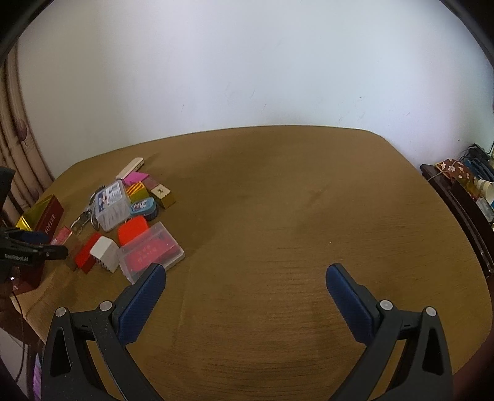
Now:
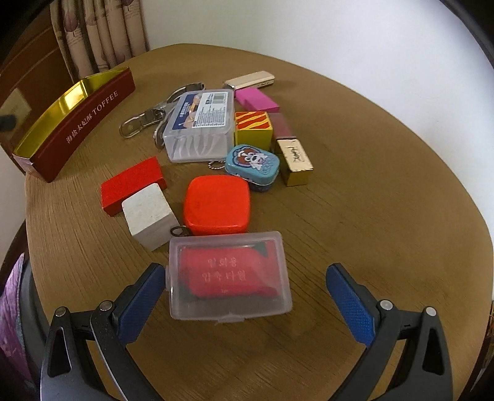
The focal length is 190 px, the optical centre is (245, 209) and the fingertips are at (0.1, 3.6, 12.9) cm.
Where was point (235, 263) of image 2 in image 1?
[149, 247]
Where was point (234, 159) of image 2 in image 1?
[133, 209]
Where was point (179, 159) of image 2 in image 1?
[109, 228]
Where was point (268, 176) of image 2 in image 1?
[150, 207]
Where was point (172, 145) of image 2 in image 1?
[102, 221]
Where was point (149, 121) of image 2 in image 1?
[84, 221]
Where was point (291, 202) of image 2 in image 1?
[170, 214]
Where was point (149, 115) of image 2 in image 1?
[83, 217]
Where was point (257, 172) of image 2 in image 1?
[144, 208]
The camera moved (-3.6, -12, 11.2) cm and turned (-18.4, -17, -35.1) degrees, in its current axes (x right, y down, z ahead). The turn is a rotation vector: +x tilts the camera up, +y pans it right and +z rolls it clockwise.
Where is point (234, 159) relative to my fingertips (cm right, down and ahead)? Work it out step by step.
Match in image 1: (133, 209)
Lens distortion: too large to triangulate
Depth ≈ 16.4 cm
Right of the camera = (x − centre x) × depth ÷ focal length = (234 − 245) × 16.4 ÷ 190 = -0.9 cm
Down from the camera = (y − centre y) × depth ÷ focal length = (159 − 209) × 16.4 ÷ 190 = -4.3 cm
Offset = (right, down, depth) − fingertips = (-0.9, -4.3, 16.4) − (0.1, 3.6, 12.9) = (-1.0, -7.9, 3.5) cm
Between the fingers? no
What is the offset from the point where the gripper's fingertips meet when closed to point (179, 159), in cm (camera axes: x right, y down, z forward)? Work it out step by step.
Match in image 1: (109, 228)
Lens distortion: too large to triangulate
Depth ≈ 18.4 cm
Right of the camera ≈ -6.8 cm
Down from the camera ≈ -5.2 cm
Offset = (right, down, depth) − fingertips = (-6.8, -5.2, 18.4) − (0.1, 3.6, 12.9) = (-6.9, -8.8, 5.5) cm
Between the fingers? no
